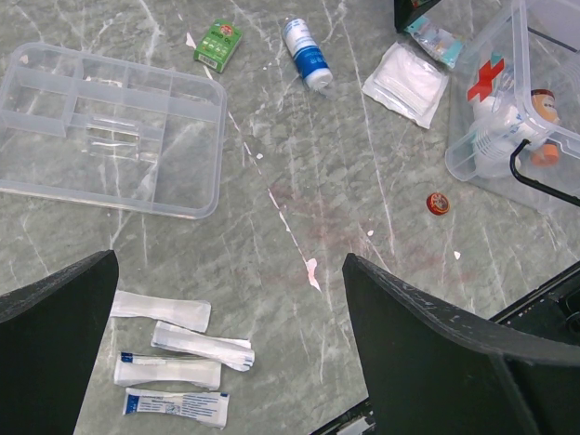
Assuming grippers parked at each side edge of the image and the closer one picks things up, will the right gripper pick up the divided tray @ (98, 128)?

no

To slide the small orange cap @ (437, 204) toward the green packet @ (217, 43), which way should I push it, right or left, from the camera's view?

left

If the small orange cap @ (437, 204) and the green packet @ (217, 43) swapped places, on which side of the green packet @ (217, 43) would the small orange cap @ (437, 204) then be in the image, right or left?

left

